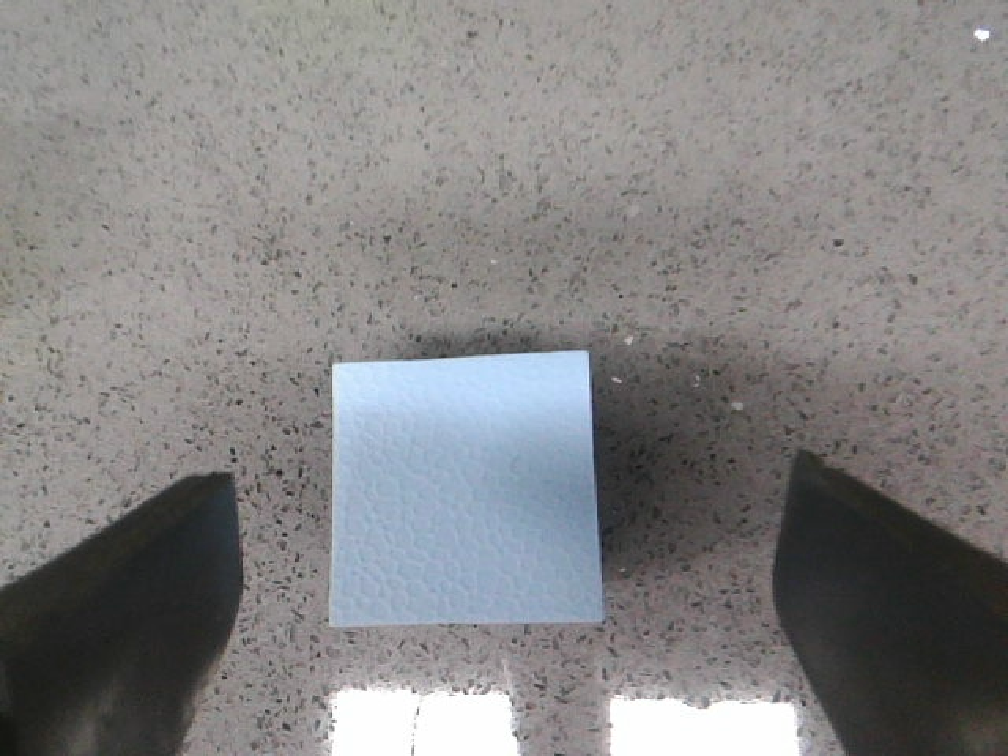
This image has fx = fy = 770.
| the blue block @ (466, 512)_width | 5.9 centimetres |
